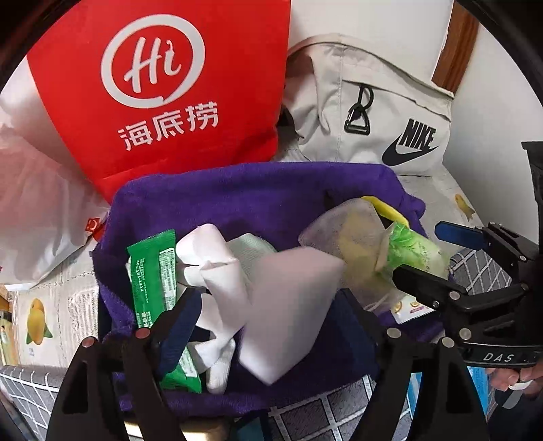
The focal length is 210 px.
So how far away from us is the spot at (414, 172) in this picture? approx. 268 mm
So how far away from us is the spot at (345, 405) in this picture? approx. 131 mm
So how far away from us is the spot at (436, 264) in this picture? approx. 140 mm
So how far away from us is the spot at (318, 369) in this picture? approx. 142 mm
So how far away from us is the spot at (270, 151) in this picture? approx. 228 mm
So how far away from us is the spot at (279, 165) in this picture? approx. 211 mm
